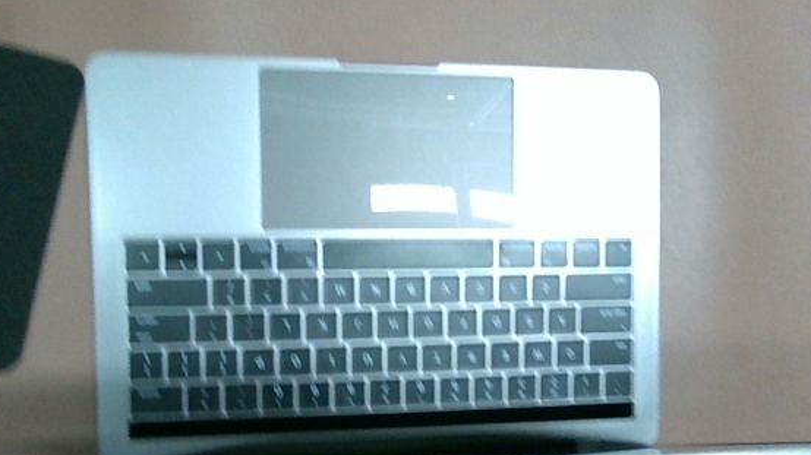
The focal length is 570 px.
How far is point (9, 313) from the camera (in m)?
0.29
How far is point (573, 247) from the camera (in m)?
0.32
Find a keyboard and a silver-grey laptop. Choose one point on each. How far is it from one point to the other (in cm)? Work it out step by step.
Keyboard: pixel (251, 329), depth ≈ 29.5 cm
Silver-grey laptop: pixel (356, 259), depth ≈ 30.0 cm
Difference across the image ≈ 6.6 cm
Depth difference = 30.0 - 29.5 = 0.5 cm
Distance = sqrt(difference across the image^2 + depth difference^2) = sqrt(6.6^2 + 0.5^2) = 6.6 cm
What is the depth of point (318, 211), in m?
0.30
